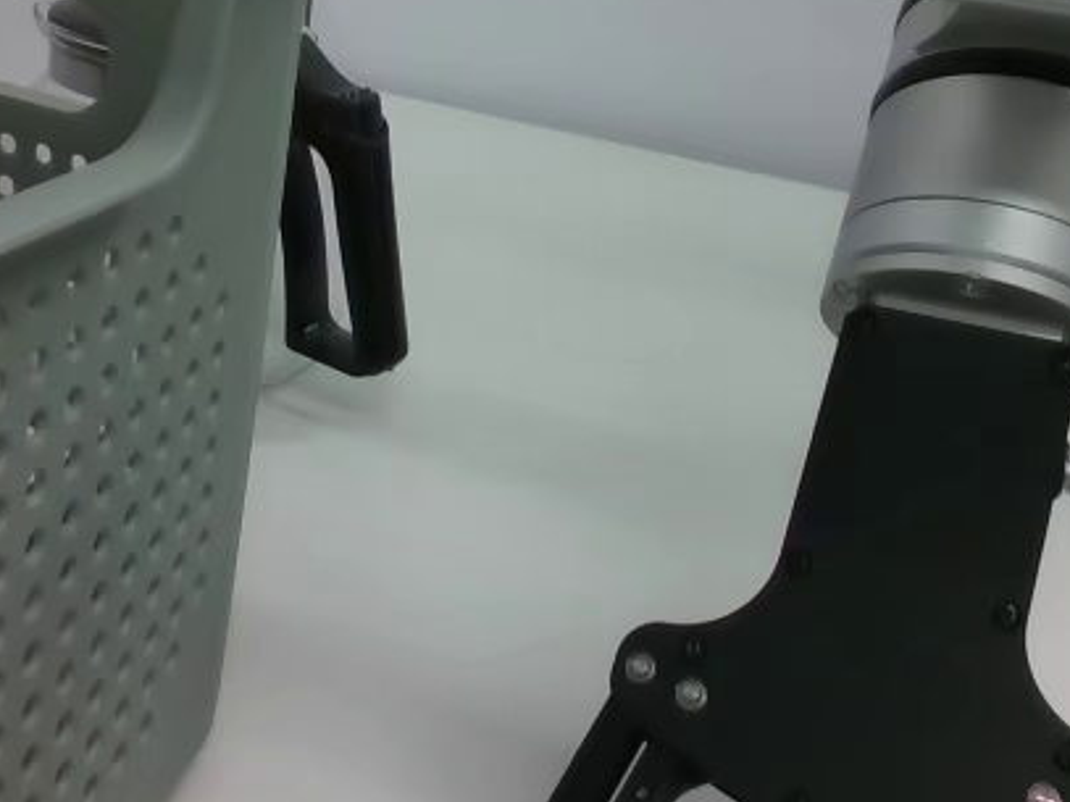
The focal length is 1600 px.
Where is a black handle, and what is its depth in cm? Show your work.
Location: (337, 117)
Edge pixels: (337, 71), (347, 373)
Apparent size = √((347 − 337)² + (373 − 71)²) = 302 px
True size ≈ 9.6 cm
Distance = focal length × true size ÷ apparent size = 1600 × 9.6 ÷ 302 = 50.9 cm
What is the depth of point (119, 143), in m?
0.356
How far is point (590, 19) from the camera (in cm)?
87.8
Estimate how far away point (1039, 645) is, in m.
0.448
